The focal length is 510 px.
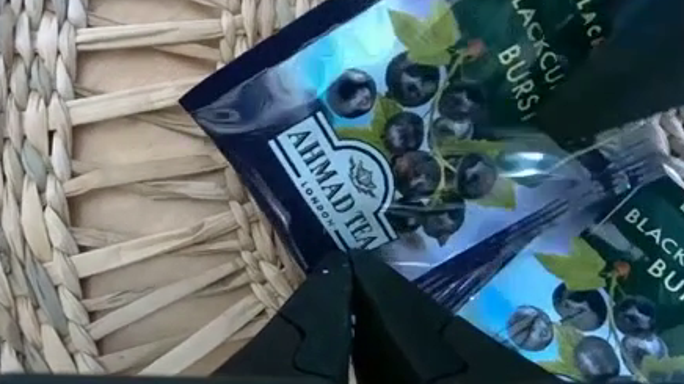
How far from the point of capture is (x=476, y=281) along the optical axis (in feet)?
0.356

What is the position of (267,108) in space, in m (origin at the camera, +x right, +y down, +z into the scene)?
(-0.015, -0.016, 0.096)

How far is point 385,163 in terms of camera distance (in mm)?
101

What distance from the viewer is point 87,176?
0.343 ft

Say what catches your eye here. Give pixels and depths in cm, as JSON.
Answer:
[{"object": "logo", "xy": [336, 182], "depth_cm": 10.1}, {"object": "dark blue blackcurrant tea sachet", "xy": [405, 134], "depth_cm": 10.0}]

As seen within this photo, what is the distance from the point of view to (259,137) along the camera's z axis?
0.097 metres

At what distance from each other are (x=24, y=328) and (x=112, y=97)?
5.2cm

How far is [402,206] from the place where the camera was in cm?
10.4

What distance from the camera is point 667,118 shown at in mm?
134

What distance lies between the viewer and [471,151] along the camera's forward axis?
0.340 feet

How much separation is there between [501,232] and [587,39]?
4.0 centimetres

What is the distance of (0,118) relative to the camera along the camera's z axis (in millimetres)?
104

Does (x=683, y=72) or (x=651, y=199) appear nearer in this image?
(x=683, y=72)

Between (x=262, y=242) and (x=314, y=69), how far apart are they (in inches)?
1.53

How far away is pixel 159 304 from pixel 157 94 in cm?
4.7

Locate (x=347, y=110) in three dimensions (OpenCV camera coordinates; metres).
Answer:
(0.001, -0.016, 0.098)
